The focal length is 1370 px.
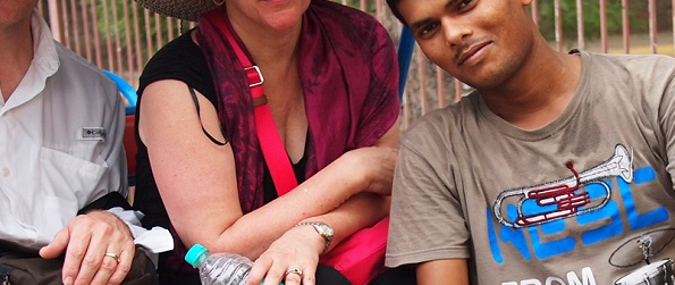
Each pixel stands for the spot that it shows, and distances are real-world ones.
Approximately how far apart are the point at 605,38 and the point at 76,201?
9.23 ft

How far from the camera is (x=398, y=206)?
2647 millimetres

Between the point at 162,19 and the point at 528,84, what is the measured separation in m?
5.92

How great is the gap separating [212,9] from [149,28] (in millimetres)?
5326

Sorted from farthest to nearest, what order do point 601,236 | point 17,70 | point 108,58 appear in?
point 108,58
point 17,70
point 601,236

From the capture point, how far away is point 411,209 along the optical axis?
2620 millimetres

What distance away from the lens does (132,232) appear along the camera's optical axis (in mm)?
2856

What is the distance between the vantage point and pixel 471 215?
2.58 metres

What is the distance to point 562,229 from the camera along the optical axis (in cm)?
251

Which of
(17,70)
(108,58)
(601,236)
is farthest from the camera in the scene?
(108,58)

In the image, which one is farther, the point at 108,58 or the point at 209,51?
the point at 108,58

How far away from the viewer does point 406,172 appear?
266 cm

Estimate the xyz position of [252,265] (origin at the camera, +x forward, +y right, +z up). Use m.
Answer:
(2.69, -0.16, -0.24)

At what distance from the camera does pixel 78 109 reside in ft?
10.5

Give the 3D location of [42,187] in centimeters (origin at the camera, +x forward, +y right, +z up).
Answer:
(303, -64, -10)

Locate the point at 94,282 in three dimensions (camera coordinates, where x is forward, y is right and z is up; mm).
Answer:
(2631, -456, -263)

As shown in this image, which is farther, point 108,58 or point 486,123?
point 108,58

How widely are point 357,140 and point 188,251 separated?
1.65ft

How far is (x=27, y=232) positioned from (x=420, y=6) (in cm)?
100

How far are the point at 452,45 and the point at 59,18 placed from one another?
7.94 m

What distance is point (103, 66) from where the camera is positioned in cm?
981

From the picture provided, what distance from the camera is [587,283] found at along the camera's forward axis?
247 centimetres

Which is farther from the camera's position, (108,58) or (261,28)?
(108,58)
